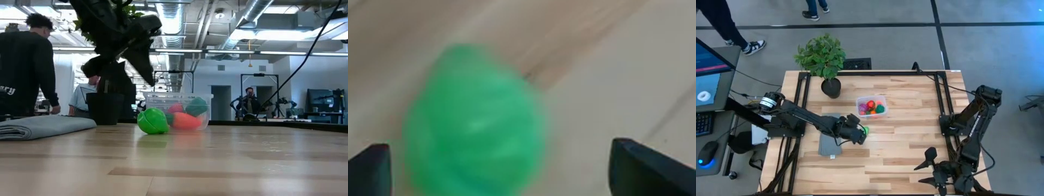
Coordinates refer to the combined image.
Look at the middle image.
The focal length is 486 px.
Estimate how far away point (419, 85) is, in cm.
19.5
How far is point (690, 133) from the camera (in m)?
0.219
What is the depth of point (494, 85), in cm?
15.7
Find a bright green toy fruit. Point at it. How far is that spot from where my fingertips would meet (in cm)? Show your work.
Where the fingertips would meet: at (499, 163), depth ≈ 11.0 cm
Bright green toy fruit: at (474, 129), depth ≈ 15.1 cm
Forward = object depth − fingertip depth = 15.1 − 11.0 = 4.1 cm
Right of the fingertips ≈ -0.4 cm
Down from the fingertips ≈ -0.3 cm
Straight-line distance = √(forward² + right² + down²) = √(4.1² + (-0.4)² + (-0.3)²) = 4.1 cm
